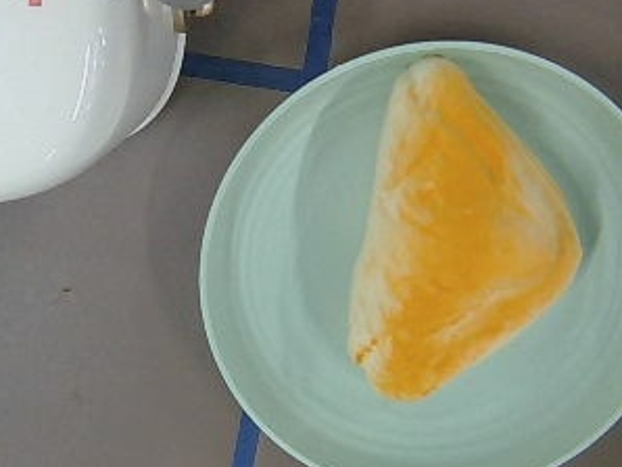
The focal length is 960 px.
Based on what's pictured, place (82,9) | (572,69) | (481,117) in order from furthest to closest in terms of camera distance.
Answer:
(572,69) > (481,117) > (82,9)

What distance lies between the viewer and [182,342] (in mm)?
436

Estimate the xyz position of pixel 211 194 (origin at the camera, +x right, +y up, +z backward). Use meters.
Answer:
(-0.043, 0.017, -0.420)

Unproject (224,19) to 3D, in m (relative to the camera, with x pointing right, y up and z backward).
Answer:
(-0.036, 0.090, -0.402)

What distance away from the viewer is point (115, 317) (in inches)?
17.02

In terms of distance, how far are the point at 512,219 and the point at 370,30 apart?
0.323 feet

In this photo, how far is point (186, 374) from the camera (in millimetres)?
440

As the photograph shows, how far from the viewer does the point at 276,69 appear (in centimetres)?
40.8

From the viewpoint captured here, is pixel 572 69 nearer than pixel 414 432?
Yes

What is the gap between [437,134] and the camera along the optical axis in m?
0.377

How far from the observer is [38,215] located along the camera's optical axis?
42.0 cm

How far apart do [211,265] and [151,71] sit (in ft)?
0.405

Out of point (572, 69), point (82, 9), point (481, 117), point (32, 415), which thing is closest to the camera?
point (82, 9)

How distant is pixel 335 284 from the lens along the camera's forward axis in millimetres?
430

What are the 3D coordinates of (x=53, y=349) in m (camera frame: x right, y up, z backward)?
(-0.118, -0.053, -0.435)

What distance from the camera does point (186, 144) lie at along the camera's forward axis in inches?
16.32

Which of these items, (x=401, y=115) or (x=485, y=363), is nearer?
(x=401, y=115)

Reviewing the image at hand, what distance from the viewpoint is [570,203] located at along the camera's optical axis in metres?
0.422

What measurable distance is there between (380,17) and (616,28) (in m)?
0.096

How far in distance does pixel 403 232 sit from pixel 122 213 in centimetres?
12.6

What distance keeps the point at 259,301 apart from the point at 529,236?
0.388ft

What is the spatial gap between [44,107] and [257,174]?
6.27 inches

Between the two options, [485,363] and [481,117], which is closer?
[481,117]
